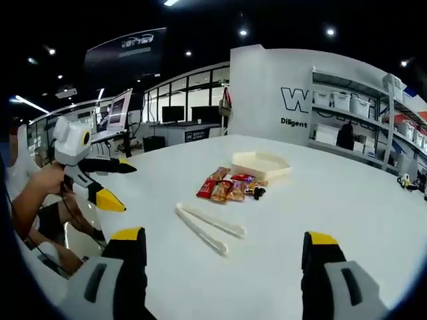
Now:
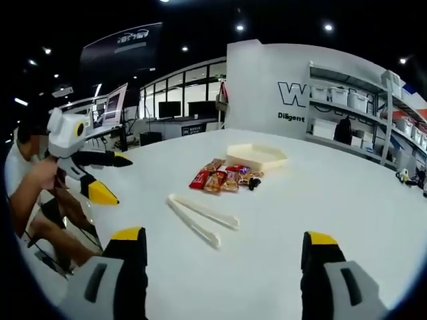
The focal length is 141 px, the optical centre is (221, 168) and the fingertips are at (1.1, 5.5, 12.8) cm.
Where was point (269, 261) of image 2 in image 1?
[272, 267]
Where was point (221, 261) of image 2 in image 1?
[228, 268]
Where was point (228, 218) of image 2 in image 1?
[235, 227]
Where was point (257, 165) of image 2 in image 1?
[261, 174]
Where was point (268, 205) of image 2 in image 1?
[272, 213]
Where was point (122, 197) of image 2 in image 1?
[128, 204]
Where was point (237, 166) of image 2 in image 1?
[242, 175]
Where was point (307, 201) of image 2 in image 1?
[310, 209]
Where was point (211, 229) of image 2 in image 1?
[219, 238]
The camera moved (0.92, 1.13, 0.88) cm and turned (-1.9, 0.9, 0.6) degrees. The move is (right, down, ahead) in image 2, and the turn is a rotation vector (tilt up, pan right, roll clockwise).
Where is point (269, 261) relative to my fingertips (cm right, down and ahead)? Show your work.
Same point in image 1: (272, 267)
Lens distortion: too large to triangulate
Estimated depth ~ 14.0 cm
Right of the camera ~ 6.0 cm
Down from the camera ~ 11.6 cm
Offset = (right, down, depth) - fingertips = (6.0, 11.6, 14.0) - (1.1, 5.5, 12.8) = (4.9, 6.1, 1.2) cm
Between the fingers? no
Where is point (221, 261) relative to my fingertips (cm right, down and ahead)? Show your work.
Same point in image 1: (228, 268)
Lens distortion: too large to triangulate
Estimated depth ~ 14.4 cm
Right of the camera ~ 0.1 cm
Down from the camera ~ 11.3 cm
Offset = (right, down, depth) - fingertips = (0.1, 11.3, 14.4) - (1.1, 5.5, 12.8) = (-1.0, 5.8, 1.6) cm
Between the fingers? no
